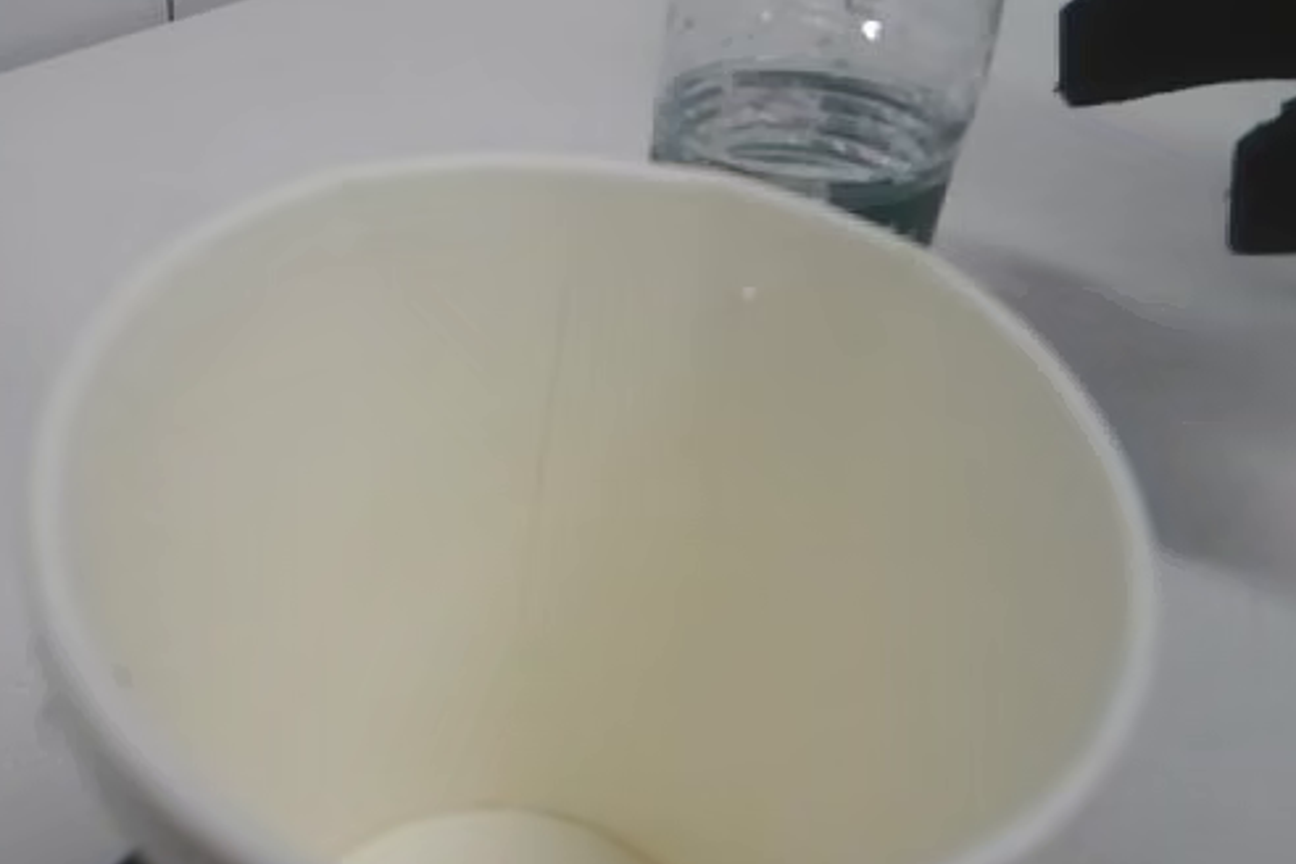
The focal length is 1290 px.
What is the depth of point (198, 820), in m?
0.068
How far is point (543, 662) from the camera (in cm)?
15.2
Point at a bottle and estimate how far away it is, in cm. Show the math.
Pixel: (828, 85)
Edges: (669, 8), (977, 100)
Size in the image = sqrt((977 - 669)**2 + (100 - 8)**2) = 321 px
Real size ~ 5.9 cm
Depth = focal length * real size / size in the image = 1290 * 5.9 / 321 = 23.7 cm
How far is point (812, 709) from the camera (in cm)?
12.9
